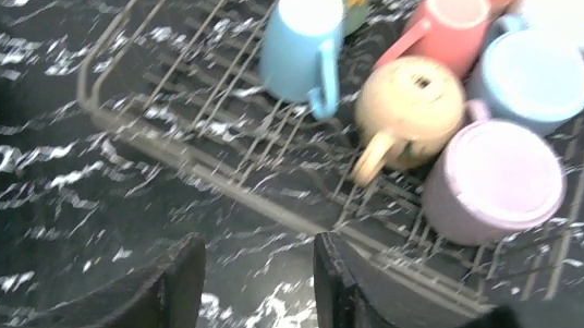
Compared to the light blue cup at <302, 39>, does the pink cup at <496, 182> lie to the left or the right in this wrist-camera image?
Options: right | left
Answer: right
Is 21 in of forward travel too little to carry the fingertips to the point where they line up with the light blue cup at <302, 39>?
Options: Yes | No
Answer: No
